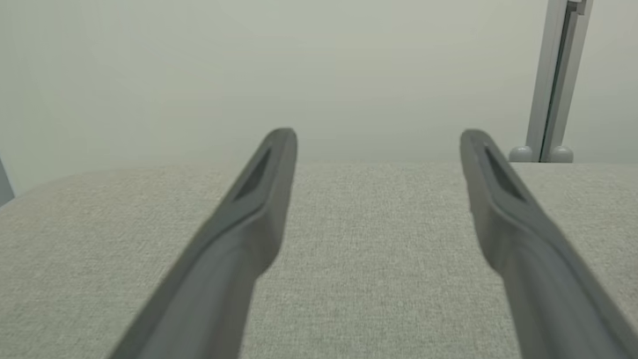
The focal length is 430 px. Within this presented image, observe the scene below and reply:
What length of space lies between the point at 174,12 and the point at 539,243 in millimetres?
718

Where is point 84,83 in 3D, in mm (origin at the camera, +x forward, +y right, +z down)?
(774, -392, -165)

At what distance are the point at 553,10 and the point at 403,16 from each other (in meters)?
0.234

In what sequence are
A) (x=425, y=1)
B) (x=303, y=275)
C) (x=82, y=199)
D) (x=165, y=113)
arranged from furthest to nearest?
(x=165, y=113), (x=425, y=1), (x=82, y=199), (x=303, y=275)

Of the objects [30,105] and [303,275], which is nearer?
[303,275]

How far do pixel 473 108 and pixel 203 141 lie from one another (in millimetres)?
475

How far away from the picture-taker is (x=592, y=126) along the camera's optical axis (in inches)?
26.51

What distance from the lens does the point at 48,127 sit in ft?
2.736

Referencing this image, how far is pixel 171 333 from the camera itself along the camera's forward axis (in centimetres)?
6.4

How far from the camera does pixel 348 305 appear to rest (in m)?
0.286

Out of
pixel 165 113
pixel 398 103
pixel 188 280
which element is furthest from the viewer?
pixel 165 113

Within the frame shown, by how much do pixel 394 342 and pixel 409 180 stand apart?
187mm

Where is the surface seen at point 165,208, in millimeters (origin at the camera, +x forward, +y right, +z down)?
(414, -132, 23)

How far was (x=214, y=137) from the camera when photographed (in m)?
0.793

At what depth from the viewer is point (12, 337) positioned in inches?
11.79

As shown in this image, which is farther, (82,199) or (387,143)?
(387,143)

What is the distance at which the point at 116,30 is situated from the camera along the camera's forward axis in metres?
0.713

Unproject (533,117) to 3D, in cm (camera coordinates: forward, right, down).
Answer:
(68.0, 36.4, -10.2)

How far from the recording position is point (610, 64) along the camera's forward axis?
61.2 centimetres

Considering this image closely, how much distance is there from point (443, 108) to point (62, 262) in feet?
1.798

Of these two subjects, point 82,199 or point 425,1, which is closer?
point 82,199

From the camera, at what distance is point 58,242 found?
1.261 feet

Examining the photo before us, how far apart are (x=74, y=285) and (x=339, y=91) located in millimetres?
477
